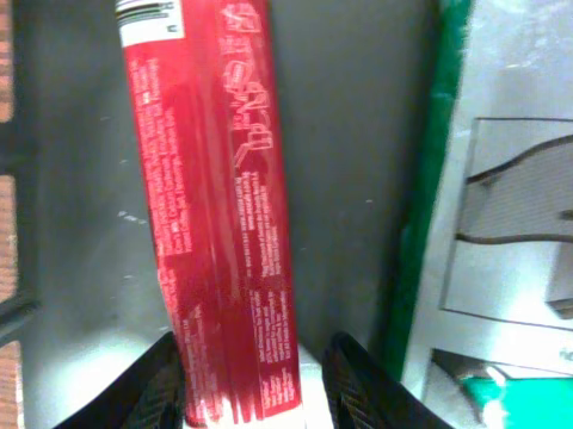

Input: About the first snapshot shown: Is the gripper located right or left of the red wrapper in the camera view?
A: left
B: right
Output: B
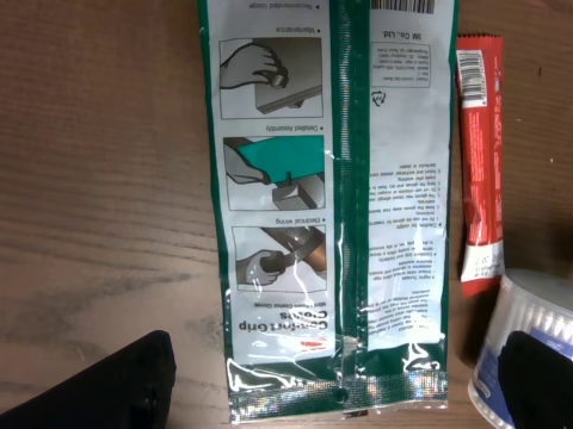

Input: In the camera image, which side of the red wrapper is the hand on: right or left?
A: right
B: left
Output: B
